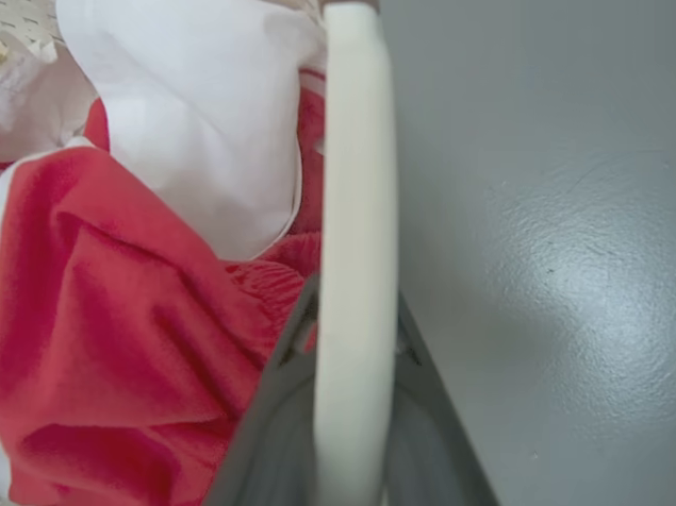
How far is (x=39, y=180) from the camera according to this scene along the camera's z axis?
0.145m

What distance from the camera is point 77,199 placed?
144 mm

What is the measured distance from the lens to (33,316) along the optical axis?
0.151 metres

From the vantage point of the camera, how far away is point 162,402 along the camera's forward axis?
5.71 inches

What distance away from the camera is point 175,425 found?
151 mm

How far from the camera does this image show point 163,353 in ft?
0.473

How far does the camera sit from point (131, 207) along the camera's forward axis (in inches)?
5.68

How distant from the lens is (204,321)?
0.149 metres

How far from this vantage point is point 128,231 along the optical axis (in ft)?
0.471
